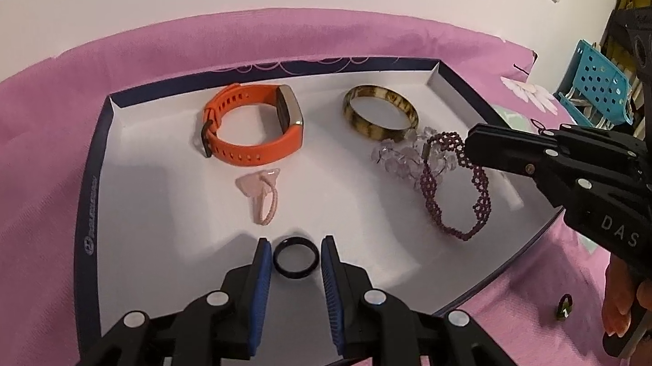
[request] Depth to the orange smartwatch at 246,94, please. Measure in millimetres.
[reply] 192
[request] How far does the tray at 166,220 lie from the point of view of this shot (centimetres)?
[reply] 13.6
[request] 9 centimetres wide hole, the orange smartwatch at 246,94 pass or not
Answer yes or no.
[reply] Yes.
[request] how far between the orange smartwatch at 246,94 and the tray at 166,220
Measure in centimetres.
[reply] 10.5
